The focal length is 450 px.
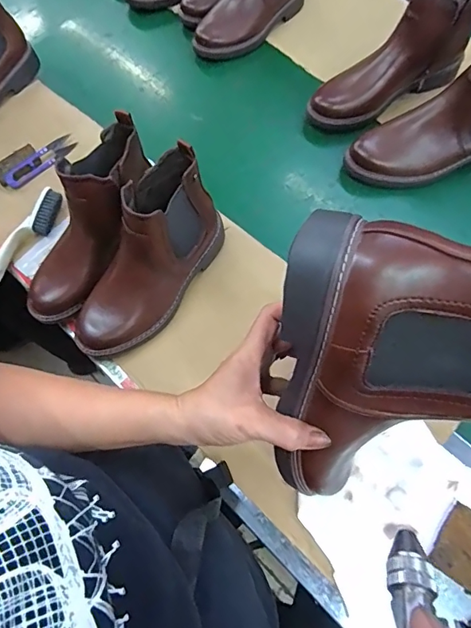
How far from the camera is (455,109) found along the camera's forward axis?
59.5 centimetres

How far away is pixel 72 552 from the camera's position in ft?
0.723

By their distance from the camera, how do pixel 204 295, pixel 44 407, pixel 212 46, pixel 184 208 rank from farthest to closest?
1. pixel 212 46
2. pixel 204 295
3. pixel 184 208
4. pixel 44 407

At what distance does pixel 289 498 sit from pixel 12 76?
0.745 meters

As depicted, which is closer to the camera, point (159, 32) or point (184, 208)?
point (184, 208)

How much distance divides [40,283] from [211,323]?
228 millimetres

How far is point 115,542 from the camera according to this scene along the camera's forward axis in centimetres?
28.5

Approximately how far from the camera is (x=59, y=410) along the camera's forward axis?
1.151 ft

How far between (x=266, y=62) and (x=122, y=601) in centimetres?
80.2

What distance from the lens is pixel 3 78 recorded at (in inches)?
26.92

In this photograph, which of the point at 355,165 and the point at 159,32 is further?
the point at 159,32

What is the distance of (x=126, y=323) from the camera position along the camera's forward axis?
0.531 m

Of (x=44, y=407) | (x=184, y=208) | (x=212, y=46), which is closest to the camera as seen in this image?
(x=44, y=407)

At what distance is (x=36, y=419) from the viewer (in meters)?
0.346

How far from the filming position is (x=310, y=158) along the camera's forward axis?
27.77 inches

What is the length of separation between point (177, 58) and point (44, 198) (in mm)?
384

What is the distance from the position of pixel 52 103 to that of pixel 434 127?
0.597 metres

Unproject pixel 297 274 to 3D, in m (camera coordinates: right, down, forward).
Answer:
(0.039, -0.026, 0.288)

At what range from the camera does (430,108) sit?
24.29 inches

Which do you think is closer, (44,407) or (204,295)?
(44,407)

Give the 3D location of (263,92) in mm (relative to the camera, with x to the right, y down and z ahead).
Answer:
(47, -377, 747)

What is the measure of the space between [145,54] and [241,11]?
0.184 metres

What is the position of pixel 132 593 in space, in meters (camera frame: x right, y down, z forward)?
(-0.063, 0.168, 0.273)
